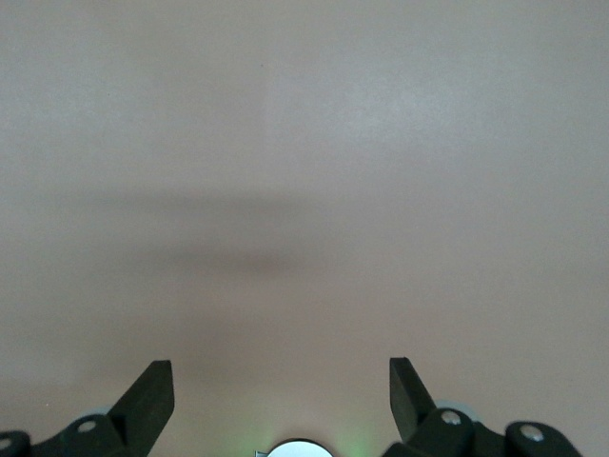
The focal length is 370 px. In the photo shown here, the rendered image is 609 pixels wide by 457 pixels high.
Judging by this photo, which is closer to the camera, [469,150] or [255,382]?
[469,150]

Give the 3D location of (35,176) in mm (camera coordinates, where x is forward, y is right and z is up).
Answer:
(620, -461, 91)

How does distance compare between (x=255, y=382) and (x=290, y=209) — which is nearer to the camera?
(x=290, y=209)

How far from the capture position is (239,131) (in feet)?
1.909

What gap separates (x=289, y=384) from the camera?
0.673 meters

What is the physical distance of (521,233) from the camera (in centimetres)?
58.7

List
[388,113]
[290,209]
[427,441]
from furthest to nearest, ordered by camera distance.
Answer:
[290,209] → [388,113] → [427,441]

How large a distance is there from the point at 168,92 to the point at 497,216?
1.823 feet

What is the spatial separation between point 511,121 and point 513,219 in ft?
0.498

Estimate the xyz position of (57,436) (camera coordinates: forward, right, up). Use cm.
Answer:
(10.4, -7.1, -5.9)

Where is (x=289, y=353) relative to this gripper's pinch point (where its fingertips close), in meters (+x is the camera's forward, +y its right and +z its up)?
(0.496, -0.020, -0.162)

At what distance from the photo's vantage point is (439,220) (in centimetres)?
59.1

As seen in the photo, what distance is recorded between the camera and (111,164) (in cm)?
60.7

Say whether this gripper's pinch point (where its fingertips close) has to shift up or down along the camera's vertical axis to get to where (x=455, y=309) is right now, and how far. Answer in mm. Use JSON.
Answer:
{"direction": "down", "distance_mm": 76}

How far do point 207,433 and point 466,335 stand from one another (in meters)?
0.520

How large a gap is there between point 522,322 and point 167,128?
67.1cm

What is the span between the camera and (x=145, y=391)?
0.124 metres

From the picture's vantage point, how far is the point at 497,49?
0.533 meters

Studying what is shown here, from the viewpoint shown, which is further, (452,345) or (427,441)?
(452,345)

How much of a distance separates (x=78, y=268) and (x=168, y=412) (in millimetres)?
613

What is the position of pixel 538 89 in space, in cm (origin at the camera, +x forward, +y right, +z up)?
(54.0, 34.2, 20.9)

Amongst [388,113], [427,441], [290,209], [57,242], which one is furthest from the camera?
[57,242]

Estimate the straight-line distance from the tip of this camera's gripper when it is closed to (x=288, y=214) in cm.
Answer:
45.0

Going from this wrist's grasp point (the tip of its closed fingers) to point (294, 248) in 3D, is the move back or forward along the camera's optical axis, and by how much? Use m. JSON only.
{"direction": "forward", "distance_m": 0.453}

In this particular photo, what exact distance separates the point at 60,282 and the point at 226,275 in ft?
1.013

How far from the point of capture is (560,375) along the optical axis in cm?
63.5

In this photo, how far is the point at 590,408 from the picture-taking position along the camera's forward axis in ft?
2.116
